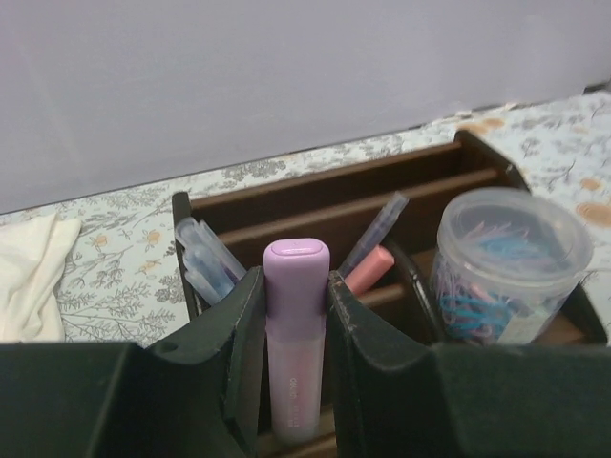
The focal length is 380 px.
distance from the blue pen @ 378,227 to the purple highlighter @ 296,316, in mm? roughly 76mm
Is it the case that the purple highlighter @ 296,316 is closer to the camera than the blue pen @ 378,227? yes
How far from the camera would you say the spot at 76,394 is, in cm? roughly 3.0cm
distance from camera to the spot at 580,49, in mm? roughly 567mm
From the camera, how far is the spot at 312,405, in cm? roughly 16.8cm
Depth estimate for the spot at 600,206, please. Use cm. roughly 37.7cm
